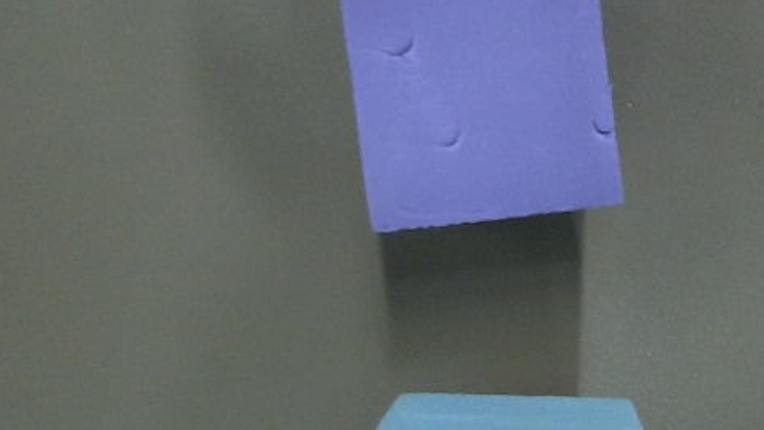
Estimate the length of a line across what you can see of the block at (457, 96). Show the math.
Real size: about 6.0 cm
Edge pixels: (356, 109), (607, 78)
Size in the image = sqrt((607 - 356)^2 + (109 - 78)^2) = 253 px
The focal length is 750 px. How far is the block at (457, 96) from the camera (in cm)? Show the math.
Distance from the camera = focal length * real size / size in the image = 750 * 6.0 / 253 = 17.8 cm
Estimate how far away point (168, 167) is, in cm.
24.2
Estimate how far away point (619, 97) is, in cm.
23.6
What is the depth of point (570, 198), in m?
0.177
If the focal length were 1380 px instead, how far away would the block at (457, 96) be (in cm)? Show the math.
Distance from the camera = focal length * real size / size in the image = 1380 * 6.0 / 253 = 32.7 cm
